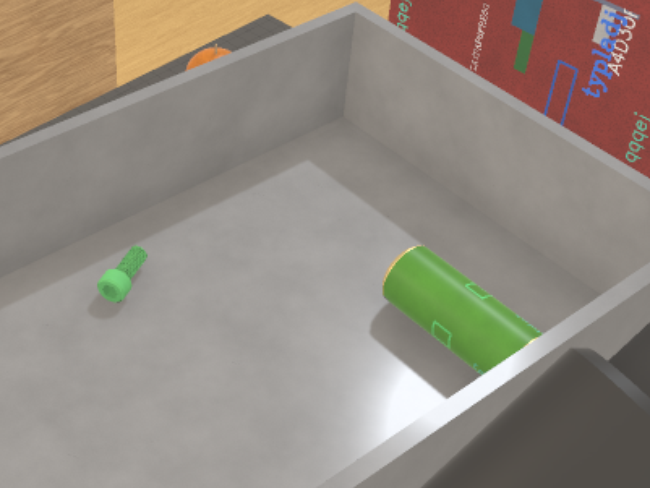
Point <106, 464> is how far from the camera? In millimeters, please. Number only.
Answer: 790
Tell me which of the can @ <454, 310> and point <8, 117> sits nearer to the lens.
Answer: can @ <454, 310>
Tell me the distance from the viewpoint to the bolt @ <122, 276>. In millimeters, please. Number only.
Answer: 900
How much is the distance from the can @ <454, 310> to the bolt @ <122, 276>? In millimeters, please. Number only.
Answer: 263
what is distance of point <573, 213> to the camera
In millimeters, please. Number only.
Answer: 954
